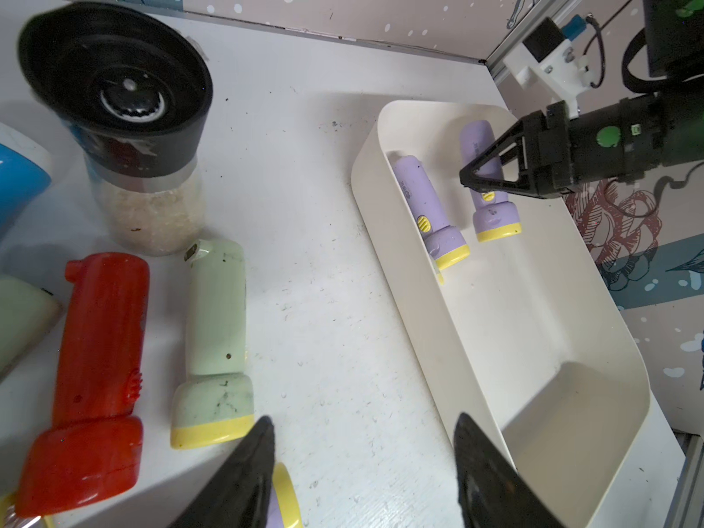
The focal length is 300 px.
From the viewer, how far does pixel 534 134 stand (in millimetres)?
250

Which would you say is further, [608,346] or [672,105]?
[608,346]

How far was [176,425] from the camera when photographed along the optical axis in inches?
6.68

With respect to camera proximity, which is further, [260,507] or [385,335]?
[385,335]

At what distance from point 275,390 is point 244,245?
0.111m

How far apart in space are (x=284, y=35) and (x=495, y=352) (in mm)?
423

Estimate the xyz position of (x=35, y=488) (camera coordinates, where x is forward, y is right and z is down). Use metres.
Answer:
(0.138, -0.140, 0.093)

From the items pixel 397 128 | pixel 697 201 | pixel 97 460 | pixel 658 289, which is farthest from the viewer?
pixel 658 289

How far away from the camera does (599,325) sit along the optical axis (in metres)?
0.350

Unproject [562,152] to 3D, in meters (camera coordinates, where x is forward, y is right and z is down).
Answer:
(0.237, 0.175, -0.086)

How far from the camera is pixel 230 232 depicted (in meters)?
0.249

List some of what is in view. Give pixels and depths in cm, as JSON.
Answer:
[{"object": "black-capped spice jar", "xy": [130, 137], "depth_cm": 11.4}, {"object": "red flashlight", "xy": [89, 375], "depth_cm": 15.9}, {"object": "loose green flashlight", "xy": [216, 343], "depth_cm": 18.7}]

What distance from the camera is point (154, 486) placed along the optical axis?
7.25 inches

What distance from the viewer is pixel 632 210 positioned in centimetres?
48.4

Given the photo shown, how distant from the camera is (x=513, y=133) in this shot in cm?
26.4

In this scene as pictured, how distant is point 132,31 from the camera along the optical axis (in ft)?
0.428

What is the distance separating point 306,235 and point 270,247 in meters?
0.036

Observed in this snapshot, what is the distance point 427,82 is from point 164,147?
0.433m
